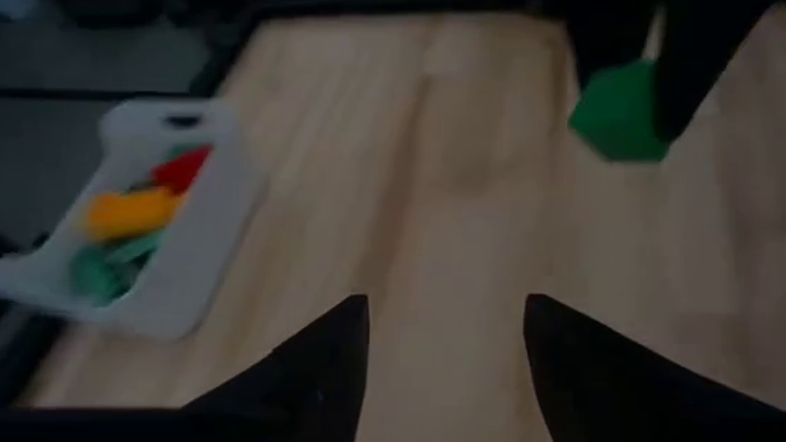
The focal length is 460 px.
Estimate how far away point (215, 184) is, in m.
0.372
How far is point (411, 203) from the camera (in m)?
0.403
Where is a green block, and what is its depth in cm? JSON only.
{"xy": [611, 122], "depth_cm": 17.4}
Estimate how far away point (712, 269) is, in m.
0.323
